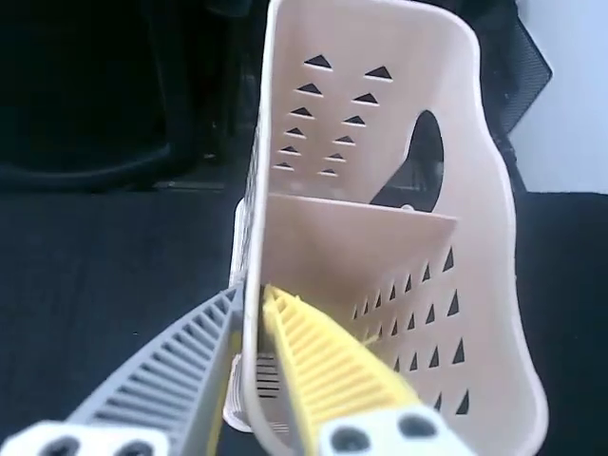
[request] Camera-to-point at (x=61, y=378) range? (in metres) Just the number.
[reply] 0.25
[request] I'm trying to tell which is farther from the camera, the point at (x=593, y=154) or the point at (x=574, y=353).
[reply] point at (x=593, y=154)
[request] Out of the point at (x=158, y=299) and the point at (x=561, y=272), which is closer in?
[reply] point at (x=158, y=299)
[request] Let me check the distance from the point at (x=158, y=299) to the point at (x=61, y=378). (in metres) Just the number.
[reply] 0.07
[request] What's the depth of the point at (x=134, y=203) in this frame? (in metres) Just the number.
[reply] 0.32
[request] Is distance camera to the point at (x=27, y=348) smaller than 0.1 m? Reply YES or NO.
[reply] NO
